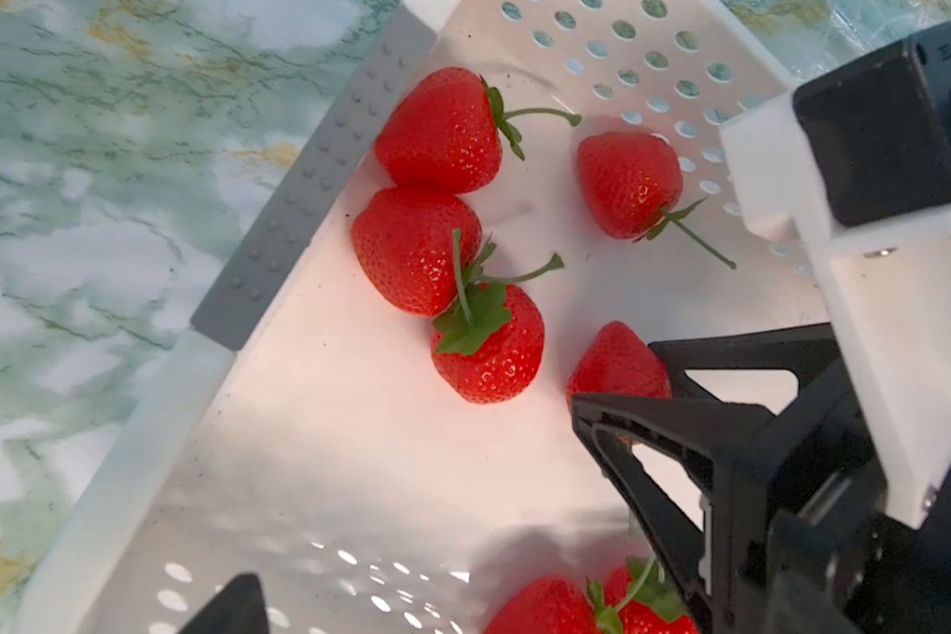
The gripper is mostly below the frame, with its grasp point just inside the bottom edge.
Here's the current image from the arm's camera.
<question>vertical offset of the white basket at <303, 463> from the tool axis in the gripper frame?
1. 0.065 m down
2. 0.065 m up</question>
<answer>1</answer>
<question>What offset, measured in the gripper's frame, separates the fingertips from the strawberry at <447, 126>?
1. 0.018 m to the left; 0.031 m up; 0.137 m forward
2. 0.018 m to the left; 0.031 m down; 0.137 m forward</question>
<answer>1</answer>
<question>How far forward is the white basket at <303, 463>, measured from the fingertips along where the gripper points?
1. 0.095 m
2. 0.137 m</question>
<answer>1</answer>
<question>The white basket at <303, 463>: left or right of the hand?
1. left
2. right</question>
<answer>1</answer>
